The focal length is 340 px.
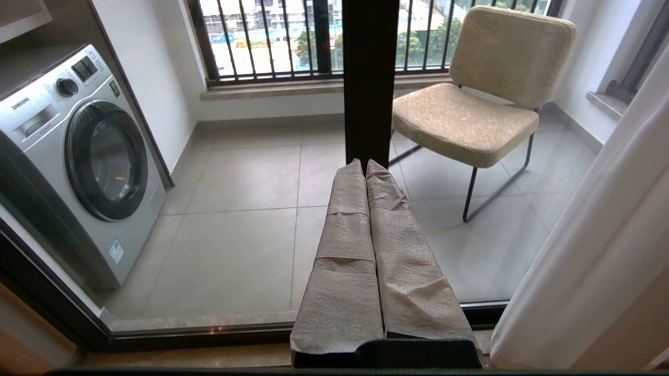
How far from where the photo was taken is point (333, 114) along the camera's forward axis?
2.181 meters

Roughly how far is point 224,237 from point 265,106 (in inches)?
37.36

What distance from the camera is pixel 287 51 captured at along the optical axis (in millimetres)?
2065

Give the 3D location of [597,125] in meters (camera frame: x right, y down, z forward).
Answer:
(1.398, -0.382, 1.825)

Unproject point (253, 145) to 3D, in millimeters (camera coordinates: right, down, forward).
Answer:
(-503, -302, 2075)

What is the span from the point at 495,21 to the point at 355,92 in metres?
1.288

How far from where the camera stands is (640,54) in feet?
5.443

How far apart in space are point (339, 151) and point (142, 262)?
1143 millimetres

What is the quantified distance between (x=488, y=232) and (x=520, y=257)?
163mm

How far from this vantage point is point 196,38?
6.499ft

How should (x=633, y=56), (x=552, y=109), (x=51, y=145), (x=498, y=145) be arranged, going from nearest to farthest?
(x=51, y=145) < (x=498, y=145) < (x=633, y=56) < (x=552, y=109)

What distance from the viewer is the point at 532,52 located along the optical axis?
1.471 m

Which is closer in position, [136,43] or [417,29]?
[136,43]

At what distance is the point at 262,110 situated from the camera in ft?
7.132

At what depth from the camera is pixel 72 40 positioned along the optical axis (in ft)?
4.296

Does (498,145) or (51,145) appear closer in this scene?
(51,145)

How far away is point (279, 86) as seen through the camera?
2.109 m

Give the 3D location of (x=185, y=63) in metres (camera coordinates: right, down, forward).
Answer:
(-0.884, -0.777, 1.991)

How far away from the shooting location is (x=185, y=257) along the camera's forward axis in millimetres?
1519

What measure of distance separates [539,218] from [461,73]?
0.805m

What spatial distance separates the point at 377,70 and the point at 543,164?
157.5 centimetres

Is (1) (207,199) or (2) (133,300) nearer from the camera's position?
(2) (133,300)

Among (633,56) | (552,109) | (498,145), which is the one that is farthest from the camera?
(552,109)
